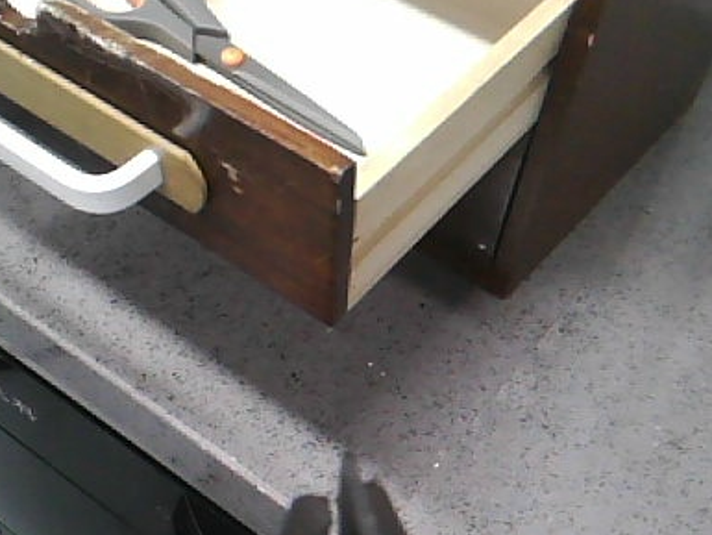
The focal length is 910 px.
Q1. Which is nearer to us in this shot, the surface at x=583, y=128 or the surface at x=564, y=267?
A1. the surface at x=583, y=128

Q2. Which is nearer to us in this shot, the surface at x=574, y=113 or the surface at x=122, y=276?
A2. the surface at x=574, y=113

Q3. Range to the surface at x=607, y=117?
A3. 46.7 cm

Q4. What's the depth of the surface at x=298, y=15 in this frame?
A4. 44.8 cm

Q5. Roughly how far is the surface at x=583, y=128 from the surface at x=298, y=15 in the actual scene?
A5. 14.7 cm

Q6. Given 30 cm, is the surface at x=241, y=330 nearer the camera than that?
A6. no

